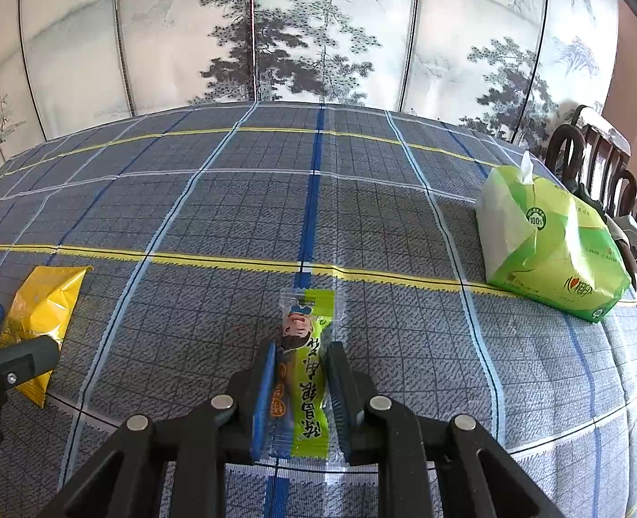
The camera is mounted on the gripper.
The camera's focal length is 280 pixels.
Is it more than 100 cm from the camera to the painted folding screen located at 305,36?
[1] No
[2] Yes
1
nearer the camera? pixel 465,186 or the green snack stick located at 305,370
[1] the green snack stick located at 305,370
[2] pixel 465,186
1
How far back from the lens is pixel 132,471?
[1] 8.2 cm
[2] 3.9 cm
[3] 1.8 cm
2
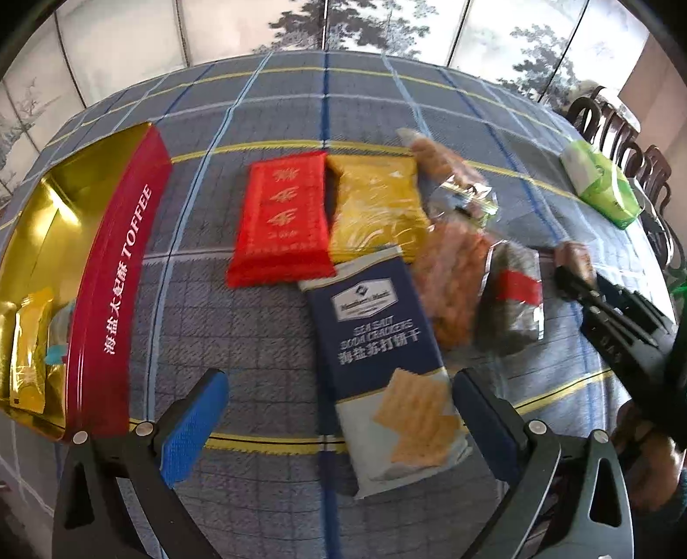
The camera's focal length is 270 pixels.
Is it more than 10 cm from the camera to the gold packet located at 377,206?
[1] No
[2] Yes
2
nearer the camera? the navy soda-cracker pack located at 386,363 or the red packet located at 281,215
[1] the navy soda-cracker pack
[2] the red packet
1
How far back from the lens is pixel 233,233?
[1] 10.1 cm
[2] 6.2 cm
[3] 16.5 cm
3
